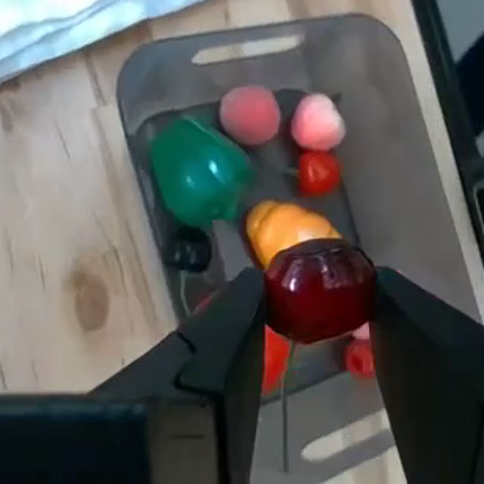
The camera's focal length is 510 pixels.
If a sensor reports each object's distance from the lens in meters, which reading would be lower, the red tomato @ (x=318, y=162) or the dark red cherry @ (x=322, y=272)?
the dark red cherry
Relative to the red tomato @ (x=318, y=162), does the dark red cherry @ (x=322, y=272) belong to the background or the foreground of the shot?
the foreground
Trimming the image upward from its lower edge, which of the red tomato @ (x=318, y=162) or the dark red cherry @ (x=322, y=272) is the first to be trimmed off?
the dark red cherry
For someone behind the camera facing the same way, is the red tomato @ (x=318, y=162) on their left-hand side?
no
